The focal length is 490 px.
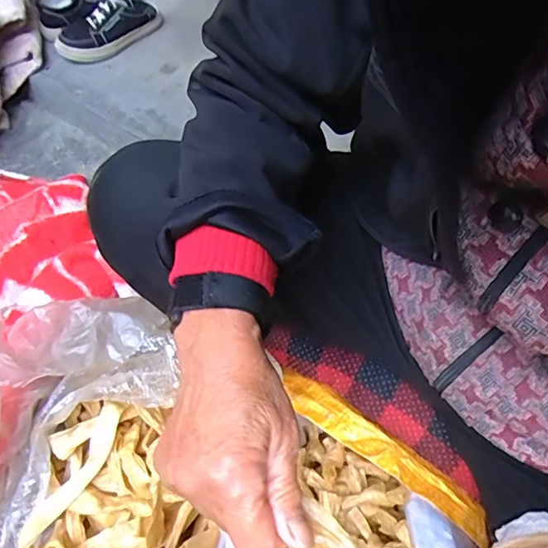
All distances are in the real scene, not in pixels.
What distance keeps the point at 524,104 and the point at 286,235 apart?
15.8 centimetres

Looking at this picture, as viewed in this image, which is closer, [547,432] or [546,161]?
[546,161]

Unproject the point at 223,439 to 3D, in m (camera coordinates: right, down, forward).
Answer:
(-0.026, 0.085, 0.251)

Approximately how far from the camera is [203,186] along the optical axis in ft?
1.008

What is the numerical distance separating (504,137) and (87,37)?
3.500 ft

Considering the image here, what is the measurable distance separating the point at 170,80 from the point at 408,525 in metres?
0.953

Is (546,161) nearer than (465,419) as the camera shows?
Yes

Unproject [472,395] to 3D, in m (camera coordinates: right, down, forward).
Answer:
(0.140, 0.086, 0.347)

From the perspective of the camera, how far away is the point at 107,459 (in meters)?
0.519

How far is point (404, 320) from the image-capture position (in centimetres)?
39.0

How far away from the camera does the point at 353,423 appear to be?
517mm

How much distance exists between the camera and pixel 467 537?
0.454m

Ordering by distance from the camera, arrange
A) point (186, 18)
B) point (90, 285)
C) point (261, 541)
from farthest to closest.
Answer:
point (186, 18), point (90, 285), point (261, 541)

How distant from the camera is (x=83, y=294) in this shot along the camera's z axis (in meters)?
0.577

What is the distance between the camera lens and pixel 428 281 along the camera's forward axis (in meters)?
0.373

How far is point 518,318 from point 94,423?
440 mm

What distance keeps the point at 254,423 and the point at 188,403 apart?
0.144ft

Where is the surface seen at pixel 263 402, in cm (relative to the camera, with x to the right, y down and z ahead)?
(-0.6, 7.0, 26.6)

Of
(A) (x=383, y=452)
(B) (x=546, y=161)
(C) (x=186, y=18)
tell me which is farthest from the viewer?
(C) (x=186, y=18)

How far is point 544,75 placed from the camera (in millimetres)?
190

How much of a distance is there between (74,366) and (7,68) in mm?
874

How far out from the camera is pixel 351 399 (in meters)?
0.522

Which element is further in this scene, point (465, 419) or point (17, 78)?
point (17, 78)
